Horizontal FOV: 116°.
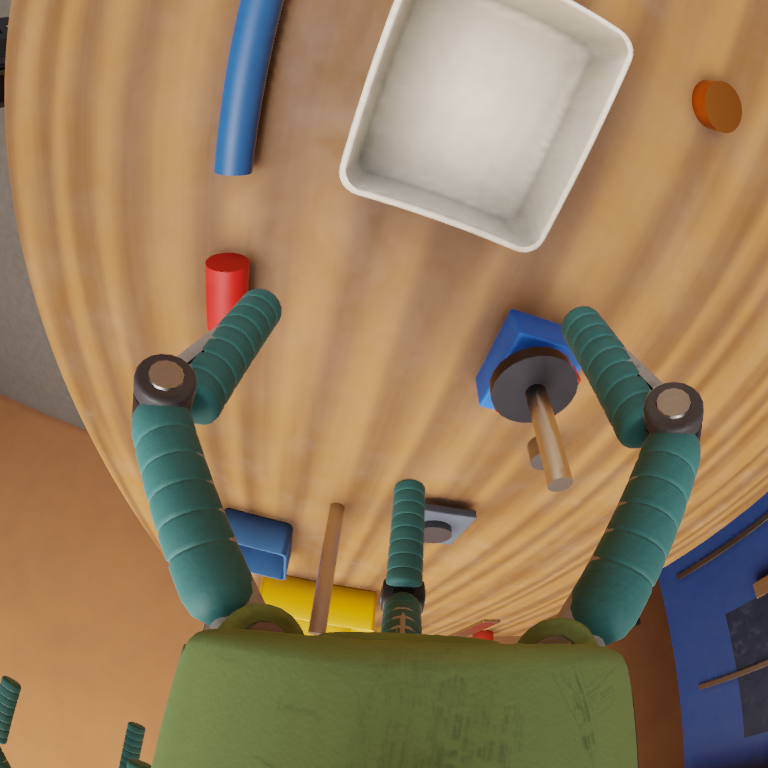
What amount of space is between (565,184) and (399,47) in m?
0.097

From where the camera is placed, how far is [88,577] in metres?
1.317

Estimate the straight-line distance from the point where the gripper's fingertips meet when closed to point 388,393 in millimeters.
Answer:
143

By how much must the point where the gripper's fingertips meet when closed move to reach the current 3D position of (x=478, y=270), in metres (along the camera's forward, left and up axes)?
(0.074, -0.042, 0.064)

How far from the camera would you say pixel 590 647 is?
0.116 feet

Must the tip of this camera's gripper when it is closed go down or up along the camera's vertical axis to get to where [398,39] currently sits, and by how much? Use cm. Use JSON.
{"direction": "up", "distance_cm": 15.2}

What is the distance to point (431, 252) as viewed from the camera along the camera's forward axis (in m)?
0.199

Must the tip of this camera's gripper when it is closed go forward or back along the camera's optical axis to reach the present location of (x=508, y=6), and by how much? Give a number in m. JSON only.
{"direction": "back", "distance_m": 0.028}

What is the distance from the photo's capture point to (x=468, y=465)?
0.324 m

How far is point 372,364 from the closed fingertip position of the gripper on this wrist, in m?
0.128

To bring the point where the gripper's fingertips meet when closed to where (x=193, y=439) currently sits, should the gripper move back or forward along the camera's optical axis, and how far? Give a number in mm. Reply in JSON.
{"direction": "back", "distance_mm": 63}

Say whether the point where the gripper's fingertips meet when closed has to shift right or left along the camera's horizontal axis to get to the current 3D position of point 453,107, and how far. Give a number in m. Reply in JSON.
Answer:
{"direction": "right", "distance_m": 0.021}

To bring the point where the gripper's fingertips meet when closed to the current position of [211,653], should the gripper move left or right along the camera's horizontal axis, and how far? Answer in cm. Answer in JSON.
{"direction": "left", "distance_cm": 3.3}

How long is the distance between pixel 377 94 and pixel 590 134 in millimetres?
91

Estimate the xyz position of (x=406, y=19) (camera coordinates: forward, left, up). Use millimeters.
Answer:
(111, -10, 159)

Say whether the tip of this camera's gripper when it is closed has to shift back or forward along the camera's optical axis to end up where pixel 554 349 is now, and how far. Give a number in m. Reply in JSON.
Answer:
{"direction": "forward", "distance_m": 0.056}

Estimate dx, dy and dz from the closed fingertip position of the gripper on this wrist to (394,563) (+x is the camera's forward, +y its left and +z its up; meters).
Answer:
(0.002, 0.008, -0.067)

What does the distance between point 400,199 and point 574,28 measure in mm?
114

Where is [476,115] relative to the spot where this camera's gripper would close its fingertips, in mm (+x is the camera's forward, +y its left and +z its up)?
(14, -32, 126)

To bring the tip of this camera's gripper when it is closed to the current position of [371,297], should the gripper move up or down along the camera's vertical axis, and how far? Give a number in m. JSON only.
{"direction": "up", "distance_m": 0.051}
